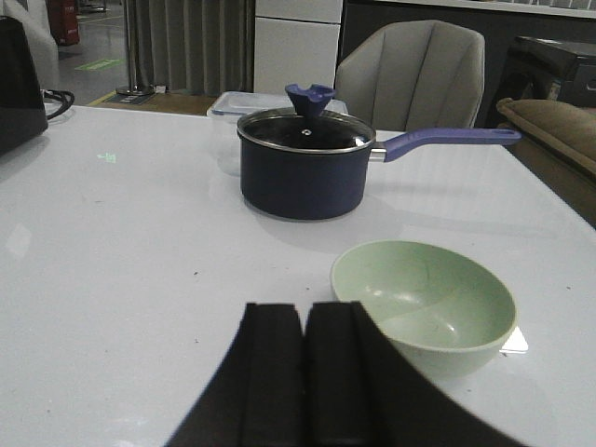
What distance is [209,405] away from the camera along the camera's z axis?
77 mm

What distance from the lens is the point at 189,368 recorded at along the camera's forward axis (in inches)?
13.22

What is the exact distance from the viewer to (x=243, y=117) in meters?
0.59

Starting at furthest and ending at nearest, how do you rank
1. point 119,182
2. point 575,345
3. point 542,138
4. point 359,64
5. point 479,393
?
1. point 359,64
2. point 542,138
3. point 119,182
4. point 575,345
5. point 479,393

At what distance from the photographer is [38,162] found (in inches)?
25.55

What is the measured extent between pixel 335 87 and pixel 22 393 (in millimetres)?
1408

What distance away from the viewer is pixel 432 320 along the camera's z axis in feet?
1.30

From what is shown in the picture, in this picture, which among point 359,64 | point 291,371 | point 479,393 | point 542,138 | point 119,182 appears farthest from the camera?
point 359,64

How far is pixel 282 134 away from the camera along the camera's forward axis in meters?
0.54

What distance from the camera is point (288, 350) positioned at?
97mm

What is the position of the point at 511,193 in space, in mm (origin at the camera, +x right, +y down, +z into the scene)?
(317, -29, 676)

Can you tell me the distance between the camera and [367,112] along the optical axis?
160.0 centimetres

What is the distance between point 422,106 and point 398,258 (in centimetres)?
123.5

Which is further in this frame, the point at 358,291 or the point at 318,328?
the point at 358,291

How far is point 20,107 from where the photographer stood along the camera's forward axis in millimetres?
657

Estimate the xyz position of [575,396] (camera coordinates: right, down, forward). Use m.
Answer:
(0.206, 0.135, 0.339)

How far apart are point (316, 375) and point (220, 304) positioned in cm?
32.4

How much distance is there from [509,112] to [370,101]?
50.1cm

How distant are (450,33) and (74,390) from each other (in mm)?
1492

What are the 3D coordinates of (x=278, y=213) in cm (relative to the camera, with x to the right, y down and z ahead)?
(-1.9, 0.1, 55.3)

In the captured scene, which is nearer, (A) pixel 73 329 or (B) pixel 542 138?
(A) pixel 73 329

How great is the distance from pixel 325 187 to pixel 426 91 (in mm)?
1125

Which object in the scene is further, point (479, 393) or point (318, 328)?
point (479, 393)
